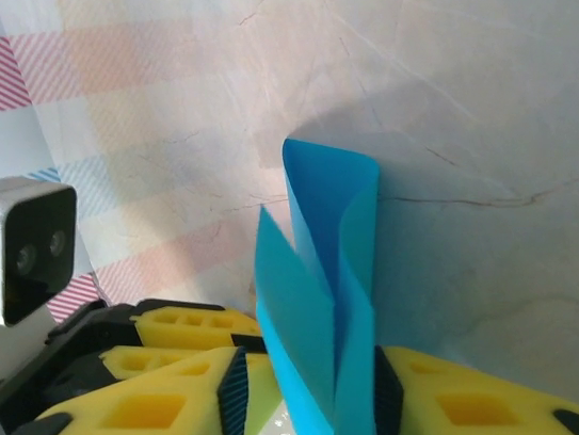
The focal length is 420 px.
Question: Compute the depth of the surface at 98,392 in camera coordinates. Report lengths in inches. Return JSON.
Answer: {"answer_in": 2.8}

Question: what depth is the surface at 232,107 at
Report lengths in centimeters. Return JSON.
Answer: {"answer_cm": 13.8}

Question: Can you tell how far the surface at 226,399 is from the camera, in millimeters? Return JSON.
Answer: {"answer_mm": 76}

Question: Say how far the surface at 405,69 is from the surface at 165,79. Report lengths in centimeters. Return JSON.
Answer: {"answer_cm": 12.2}

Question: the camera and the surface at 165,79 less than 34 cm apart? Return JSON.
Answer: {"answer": true}

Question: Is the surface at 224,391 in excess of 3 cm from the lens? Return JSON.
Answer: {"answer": true}

